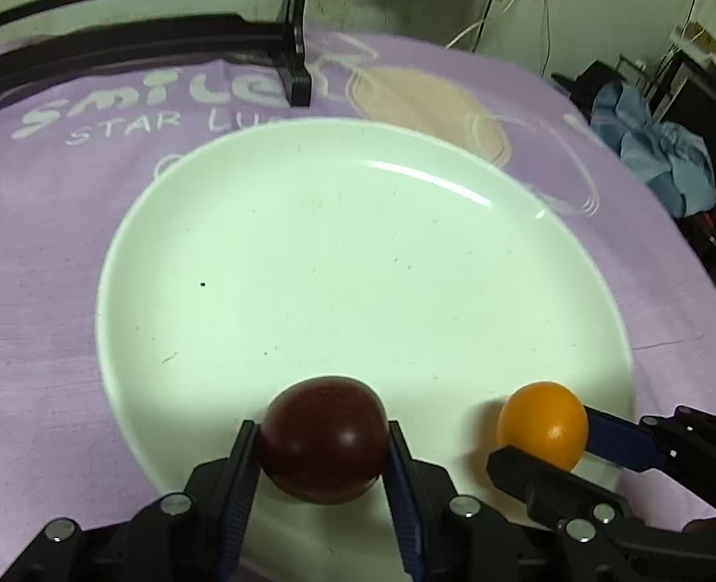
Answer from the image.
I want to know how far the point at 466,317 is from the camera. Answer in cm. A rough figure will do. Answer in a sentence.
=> The point at 466,317 has a depth from the camera of 20 centimeters.
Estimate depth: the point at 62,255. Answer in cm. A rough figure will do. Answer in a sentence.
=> From where the picture was taken, the point at 62,255 is about 16 centimeters away.
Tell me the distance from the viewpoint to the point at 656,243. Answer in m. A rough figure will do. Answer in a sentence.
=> The range from the camera to the point at 656,243 is 0.32 meters.
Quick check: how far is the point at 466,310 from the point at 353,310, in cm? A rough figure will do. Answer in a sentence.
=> As the crow flies, the point at 466,310 to the point at 353,310 is 6 centimeters.
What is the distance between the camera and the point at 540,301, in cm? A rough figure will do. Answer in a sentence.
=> The camera sees the point at 540,301 at a depth of 22 centimeters.
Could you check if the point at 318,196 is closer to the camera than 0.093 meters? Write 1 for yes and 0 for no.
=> 0
